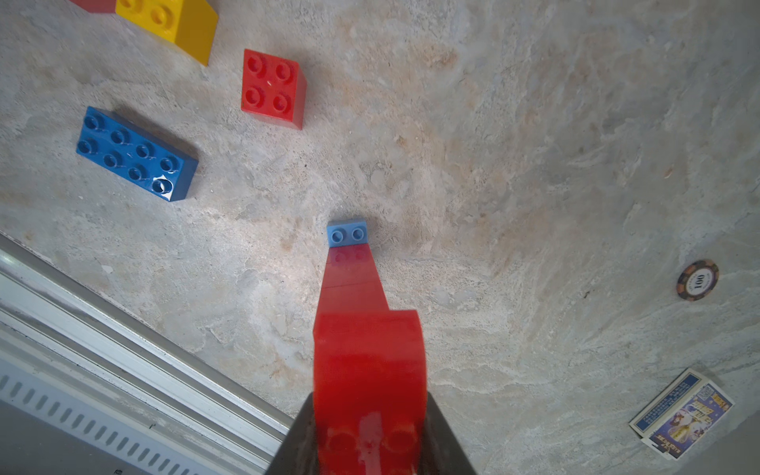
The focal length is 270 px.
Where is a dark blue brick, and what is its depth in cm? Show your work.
Position in the image: (114, 142)
Opposite edges: (123, 177), (147, 132)
Span in pixels = sqrt((147 - 123)^2 + (177 - 132)^2) = 51 px
True span ≈ 3.4 cm
Distance from the camera = focal length * true span / span in pixels = 270 * 3.4 / 51 = 18.0 cm
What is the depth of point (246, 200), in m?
0.216
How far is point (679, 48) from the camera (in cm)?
21.2
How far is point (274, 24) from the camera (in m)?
0.186
